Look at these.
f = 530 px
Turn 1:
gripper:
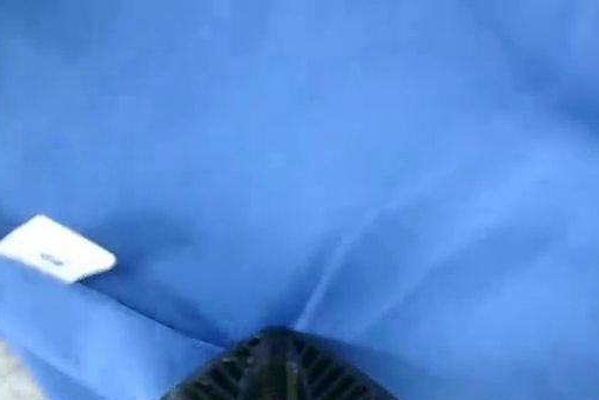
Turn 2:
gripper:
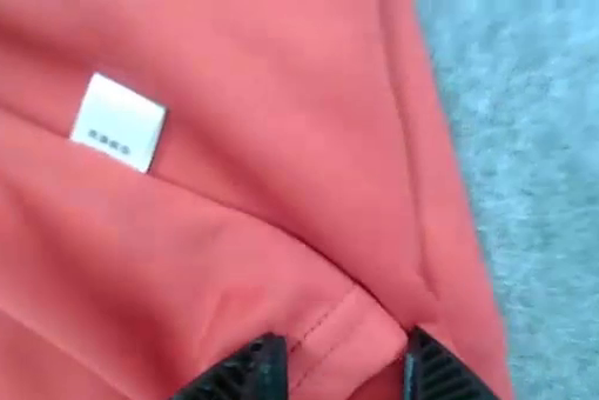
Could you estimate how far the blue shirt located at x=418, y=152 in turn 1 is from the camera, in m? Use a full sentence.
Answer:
The scene depth at the blue shirt located at x=418, y=152 in turn 1 is 0.116 meters.
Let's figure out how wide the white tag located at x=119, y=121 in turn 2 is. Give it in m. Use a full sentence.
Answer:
The estimated width of the white tag located at x=119, y=121 in turn 2 is 0.019 meters.
